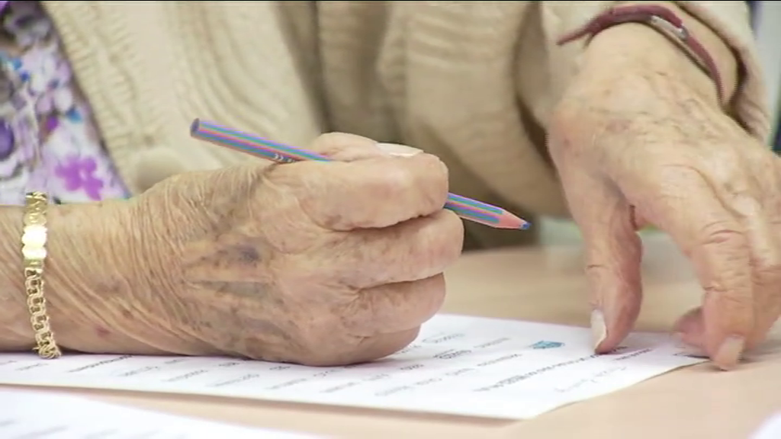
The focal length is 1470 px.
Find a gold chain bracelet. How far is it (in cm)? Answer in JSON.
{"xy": [37, 272], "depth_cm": 67.8}
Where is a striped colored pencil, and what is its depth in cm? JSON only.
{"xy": [302, 154], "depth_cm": 64.1}
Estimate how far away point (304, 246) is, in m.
0.630
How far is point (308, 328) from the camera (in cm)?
64.0
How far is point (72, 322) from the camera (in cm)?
68.1
